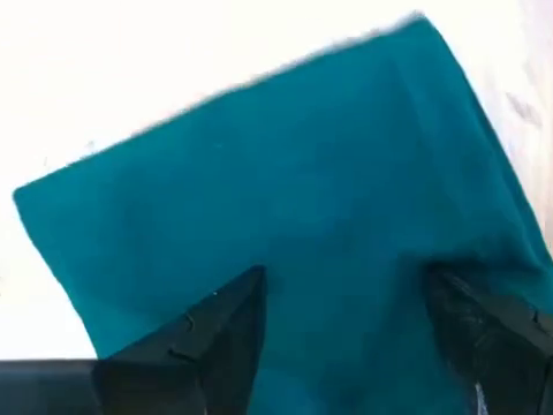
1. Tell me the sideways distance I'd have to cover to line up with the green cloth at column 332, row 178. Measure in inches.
left 0.1
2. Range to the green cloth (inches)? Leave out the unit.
4.6
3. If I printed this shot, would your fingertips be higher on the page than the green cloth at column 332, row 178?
no
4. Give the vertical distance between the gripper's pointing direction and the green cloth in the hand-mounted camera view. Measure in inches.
up 1.0
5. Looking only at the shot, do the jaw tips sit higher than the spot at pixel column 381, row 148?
no
